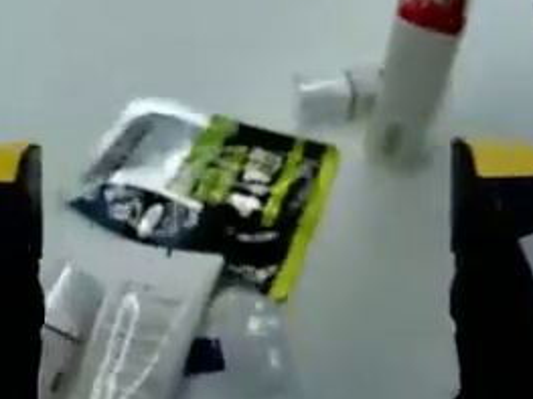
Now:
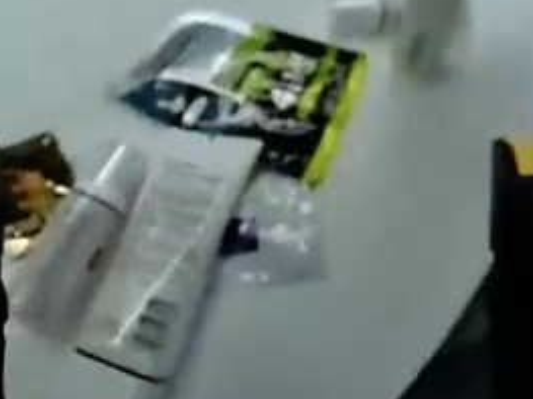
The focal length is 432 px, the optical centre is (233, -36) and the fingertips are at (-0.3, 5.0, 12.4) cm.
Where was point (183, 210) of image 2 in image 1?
[138, 337]
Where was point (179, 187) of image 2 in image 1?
[134, 311]
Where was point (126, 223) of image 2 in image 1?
[83, 349]
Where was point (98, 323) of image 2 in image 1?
out of view
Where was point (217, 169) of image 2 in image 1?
[176, 289]
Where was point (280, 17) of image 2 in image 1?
[241, 104]
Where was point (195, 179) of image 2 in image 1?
[151, 302]
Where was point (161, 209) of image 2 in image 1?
[115, 336]
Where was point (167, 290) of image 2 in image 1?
out of view
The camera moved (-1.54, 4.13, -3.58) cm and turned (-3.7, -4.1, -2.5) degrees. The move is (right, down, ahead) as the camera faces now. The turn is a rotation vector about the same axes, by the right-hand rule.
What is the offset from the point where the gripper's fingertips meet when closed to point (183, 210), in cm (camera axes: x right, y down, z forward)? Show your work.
Same point in image 1: (138, 337)
Lens distortion: too large to triangulate
Estimated depth ≈ 19.5 cm
Right of the camera ≈ -2.6 cm
Down from the camera ≈ 12.7 cm
From the fingertips = (right, down, depth) - fingertips = (-2.6, 12.7, 19.5) - (-0.3, 5.0, 12.4) = (-2.3, 7.7, 7.1) cm
Would the fingertips close on that exact spot? no
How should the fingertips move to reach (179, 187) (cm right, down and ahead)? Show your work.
Same point in image 1: (134, 311)
Lens distortion: too large to triangulate
Estimated depth ≈ 21.0 cm
Right of the camera ≈ -2.9 cm
Down from the camera ≈ 12.0 cm
From the fingertips = (right, down, depth) - fingertips = (-2.9, 12.0, 21.0) - (-0.3, 5.0, 12.4) = (-2.6, 7.0, 8.6) cm
Would the fingertips close on that exact spot? no
